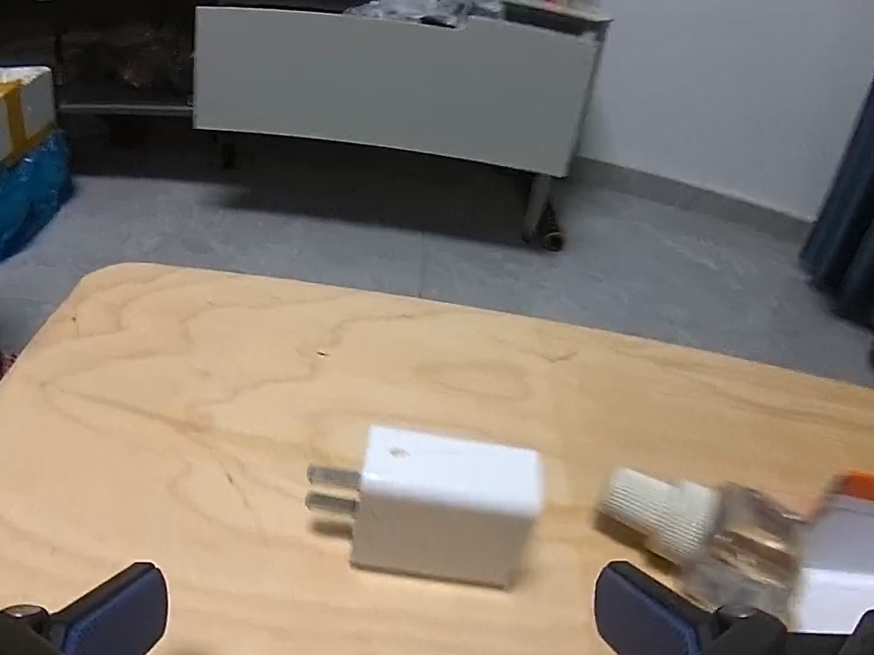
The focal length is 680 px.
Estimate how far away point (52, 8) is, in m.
0.762
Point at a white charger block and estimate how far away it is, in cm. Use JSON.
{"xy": [455, 509], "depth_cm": 15.8}
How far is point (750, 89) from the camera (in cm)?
104.0
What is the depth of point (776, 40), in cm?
95.8
